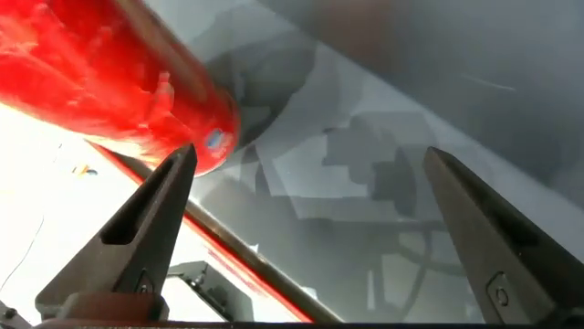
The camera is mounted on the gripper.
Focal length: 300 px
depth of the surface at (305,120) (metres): 0.21
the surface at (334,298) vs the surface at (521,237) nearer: surface at (521,237)
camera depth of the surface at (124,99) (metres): 0.12
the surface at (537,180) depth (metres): 0.19
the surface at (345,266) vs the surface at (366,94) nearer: surface at (345,266)
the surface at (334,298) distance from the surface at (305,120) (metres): 0.11
